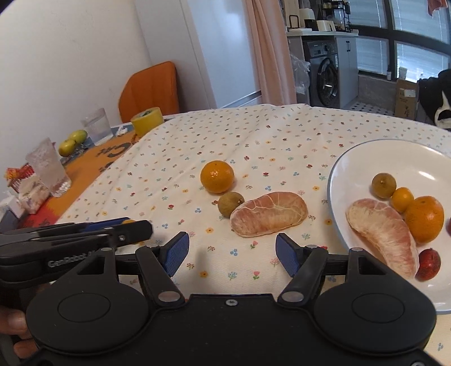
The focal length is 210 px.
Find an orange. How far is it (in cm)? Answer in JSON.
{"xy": [216, 174], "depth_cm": 23.4}
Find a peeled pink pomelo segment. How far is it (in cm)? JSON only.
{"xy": [375, 220], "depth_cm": 14.0}
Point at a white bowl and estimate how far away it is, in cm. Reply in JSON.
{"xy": [348, 188], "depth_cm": 17.7}
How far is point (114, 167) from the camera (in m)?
0.357
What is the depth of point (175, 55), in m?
0.886
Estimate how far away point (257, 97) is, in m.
1.087
